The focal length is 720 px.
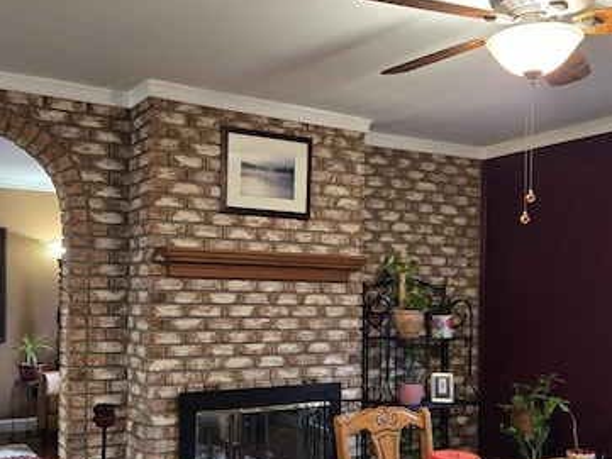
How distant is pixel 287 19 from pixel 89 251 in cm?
171

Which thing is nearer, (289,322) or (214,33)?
(214,33)

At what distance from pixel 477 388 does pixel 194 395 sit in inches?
92.6

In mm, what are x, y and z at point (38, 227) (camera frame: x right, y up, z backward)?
(-2711, 11, -7280)

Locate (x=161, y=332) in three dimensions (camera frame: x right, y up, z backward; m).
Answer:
(-0.73, -0.53, -3.62)

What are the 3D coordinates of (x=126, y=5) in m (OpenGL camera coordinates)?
(-0.67, 0.82, -2.74)

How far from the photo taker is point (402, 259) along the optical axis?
4572 mm

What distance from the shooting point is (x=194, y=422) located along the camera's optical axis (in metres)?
3.62

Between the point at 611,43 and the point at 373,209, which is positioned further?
the point at 373,209

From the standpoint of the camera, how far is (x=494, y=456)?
16.2 ft

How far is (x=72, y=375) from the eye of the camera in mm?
3729

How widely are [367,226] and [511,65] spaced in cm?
260

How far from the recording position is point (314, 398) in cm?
401

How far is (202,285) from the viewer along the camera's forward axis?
3767mm

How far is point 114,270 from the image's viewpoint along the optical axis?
387 centimetres

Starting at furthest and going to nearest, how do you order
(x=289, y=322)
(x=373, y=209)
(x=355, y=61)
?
(x=373, y=209) > (x=289, y=322) > (x=355, y=61)

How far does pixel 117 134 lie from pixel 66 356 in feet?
4.02

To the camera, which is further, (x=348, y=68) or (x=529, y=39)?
(x=348, y=68)

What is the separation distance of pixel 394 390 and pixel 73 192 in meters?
2.40

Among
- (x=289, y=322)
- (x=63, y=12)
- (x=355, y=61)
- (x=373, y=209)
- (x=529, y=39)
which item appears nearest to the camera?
(x=529, y=39)

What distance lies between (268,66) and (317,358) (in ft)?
5.47

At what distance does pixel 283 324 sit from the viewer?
4010 millimetres

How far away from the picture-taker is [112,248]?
3.89m
